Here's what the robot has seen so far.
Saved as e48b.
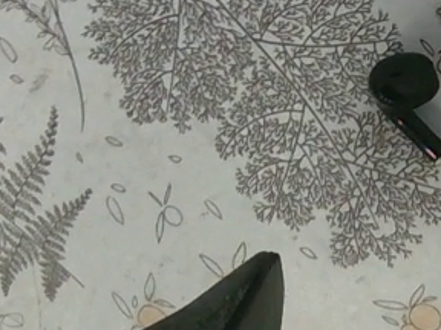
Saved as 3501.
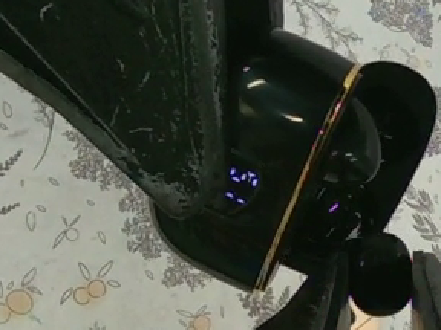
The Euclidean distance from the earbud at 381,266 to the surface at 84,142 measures 276 millimetres.
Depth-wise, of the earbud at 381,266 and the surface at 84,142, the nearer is the earbud at 381,266.
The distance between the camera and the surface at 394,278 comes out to 137 millimetres.
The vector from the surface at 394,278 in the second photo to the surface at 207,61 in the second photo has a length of 62 millimetres.
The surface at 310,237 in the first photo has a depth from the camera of 202 millimetres.
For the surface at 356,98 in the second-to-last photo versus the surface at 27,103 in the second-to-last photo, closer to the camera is the surface at 356,98 in the second-to-last photo.
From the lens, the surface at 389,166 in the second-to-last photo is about 184 millimetres away.
